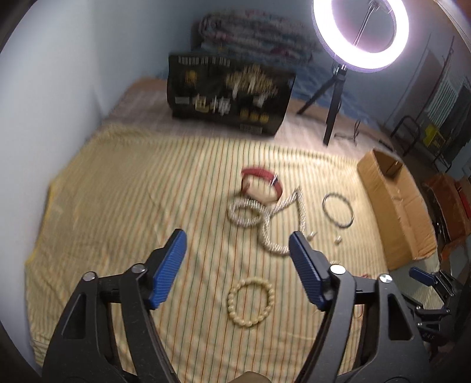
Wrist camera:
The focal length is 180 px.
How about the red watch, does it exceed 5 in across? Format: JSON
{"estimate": false}
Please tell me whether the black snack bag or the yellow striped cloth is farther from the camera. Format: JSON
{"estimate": "black snack bag"}
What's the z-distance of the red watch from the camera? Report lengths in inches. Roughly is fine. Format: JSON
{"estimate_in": 9}
